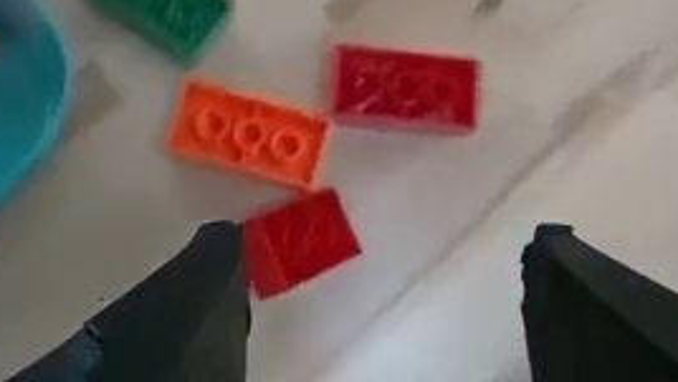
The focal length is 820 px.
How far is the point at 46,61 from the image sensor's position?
1.009 ft

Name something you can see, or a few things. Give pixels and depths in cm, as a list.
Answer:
- orange block (251, 130): 34.3 cm
- red block (304, 241): 34.1 cm

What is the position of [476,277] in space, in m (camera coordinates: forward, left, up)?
(0.373, -0.061, -0.038)

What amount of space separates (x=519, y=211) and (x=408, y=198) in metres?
0.053

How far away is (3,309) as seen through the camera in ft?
1.105

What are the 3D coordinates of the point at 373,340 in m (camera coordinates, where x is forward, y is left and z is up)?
(0.362, -0.014, -0.064)

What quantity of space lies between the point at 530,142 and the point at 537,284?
29.2cm

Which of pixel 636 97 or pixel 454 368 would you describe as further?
pixel 636 97

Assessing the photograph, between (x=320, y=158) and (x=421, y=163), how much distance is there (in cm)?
5.5

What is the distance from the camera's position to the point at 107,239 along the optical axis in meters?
0.347

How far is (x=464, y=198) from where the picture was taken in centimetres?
37.6

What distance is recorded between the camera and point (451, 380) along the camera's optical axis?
14.42 inches

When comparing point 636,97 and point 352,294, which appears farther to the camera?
point 636,97

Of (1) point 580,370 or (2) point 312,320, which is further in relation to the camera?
(2) point 312,320

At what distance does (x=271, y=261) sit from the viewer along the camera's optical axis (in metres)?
0.329

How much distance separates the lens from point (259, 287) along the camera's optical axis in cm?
33.4

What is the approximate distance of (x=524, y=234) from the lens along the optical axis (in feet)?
1.246

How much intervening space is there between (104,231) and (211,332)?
0.279 meters
